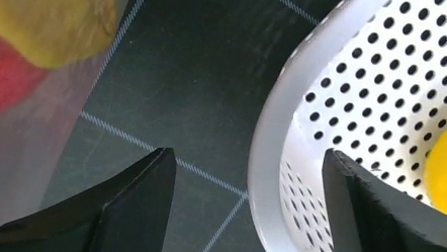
1. Tell the distance of the fingers tips to the perforated white basket @ (x=404, y=17). Measure in cm.
13.1
